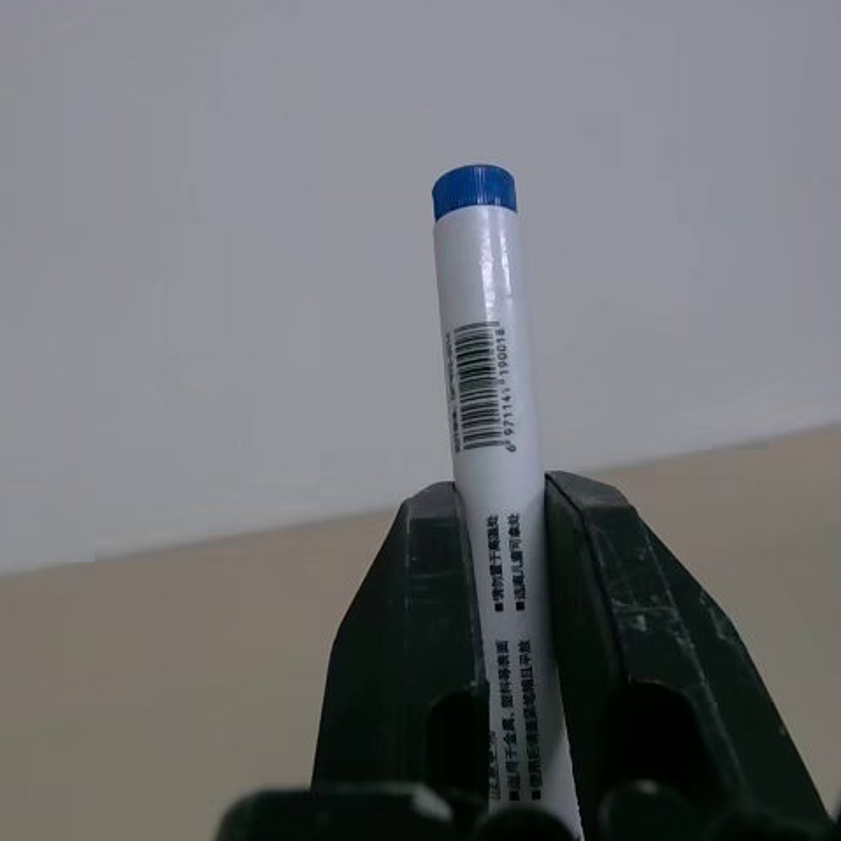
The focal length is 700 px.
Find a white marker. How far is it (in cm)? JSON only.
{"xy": [485, 308], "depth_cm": 9.4}
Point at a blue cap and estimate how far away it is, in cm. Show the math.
Location: (469, 185)
Opposite edges: (432, 195), (514, 186)
Apparent size = √((514 − 432)² + (195 − 186)²) = 82 px
Physical size ≈ 1.2 cm
Distance from the camera = focal length × physical size / apparent size = 700 × 1.2 / 82 = 10.2 cm
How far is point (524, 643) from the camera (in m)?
0.085
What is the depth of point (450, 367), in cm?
9.6
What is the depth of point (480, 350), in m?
0.094
